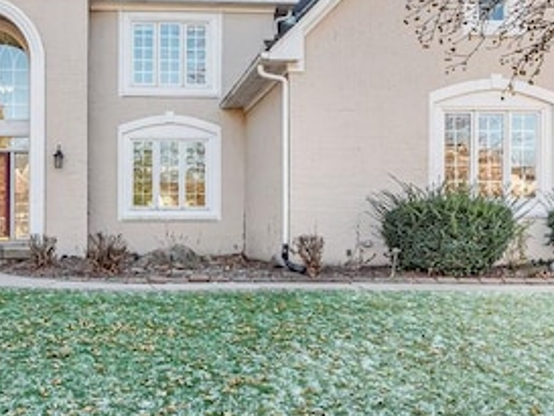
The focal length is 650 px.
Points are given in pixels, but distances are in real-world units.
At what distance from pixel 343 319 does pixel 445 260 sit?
4.31 metres

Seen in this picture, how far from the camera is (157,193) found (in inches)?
572

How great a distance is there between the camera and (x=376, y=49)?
12.1 meters

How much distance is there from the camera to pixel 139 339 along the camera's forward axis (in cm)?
620

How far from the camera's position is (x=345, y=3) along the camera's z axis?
11891mm

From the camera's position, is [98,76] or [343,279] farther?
[98,76]

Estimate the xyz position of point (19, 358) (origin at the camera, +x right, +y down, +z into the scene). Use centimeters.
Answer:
(-231, 135, 545)

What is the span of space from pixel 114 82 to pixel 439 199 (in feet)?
24.4

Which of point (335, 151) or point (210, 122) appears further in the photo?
point (210, 122)

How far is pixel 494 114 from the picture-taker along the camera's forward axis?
12.8m

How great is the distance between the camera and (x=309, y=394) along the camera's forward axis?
5129 mm

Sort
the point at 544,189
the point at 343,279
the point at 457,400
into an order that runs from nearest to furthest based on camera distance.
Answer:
1. the point at 457,400
2. the point at 343,279
3. the point at 544,189

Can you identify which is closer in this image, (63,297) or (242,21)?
(63,297)

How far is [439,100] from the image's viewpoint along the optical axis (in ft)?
40.8

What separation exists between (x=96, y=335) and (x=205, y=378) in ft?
5.11

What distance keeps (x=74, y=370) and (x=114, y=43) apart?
10.6 m

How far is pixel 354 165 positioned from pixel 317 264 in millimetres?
2075

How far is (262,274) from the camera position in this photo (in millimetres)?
10849

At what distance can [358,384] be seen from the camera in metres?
5.45

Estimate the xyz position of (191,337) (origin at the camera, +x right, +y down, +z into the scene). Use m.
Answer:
(-0.86, 1.29, 6.36)

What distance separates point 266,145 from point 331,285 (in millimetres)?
4199

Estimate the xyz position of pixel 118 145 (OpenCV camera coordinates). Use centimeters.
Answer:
(-360, -143, 1425)

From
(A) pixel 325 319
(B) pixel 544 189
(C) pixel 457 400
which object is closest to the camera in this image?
(C) pixel 457 400
